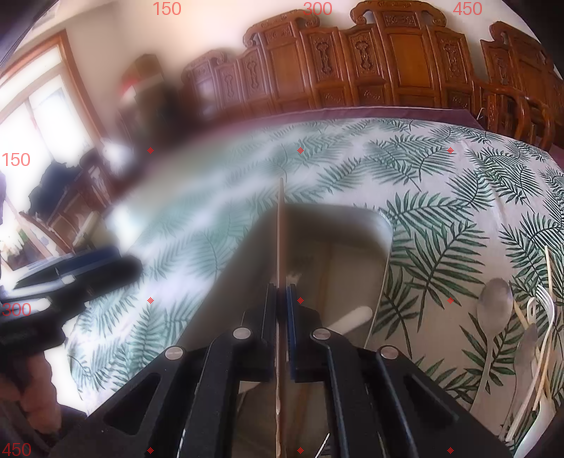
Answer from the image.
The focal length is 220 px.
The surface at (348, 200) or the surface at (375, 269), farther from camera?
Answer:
surface at (348, 200)
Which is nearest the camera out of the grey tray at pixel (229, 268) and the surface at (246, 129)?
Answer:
grey tray at pixel (229, 268)
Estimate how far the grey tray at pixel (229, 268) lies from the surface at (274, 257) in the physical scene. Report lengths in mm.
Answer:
60
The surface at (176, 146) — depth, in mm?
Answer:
1494
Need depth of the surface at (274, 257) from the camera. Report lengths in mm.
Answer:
223
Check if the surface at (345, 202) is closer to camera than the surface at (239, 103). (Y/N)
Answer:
Y.
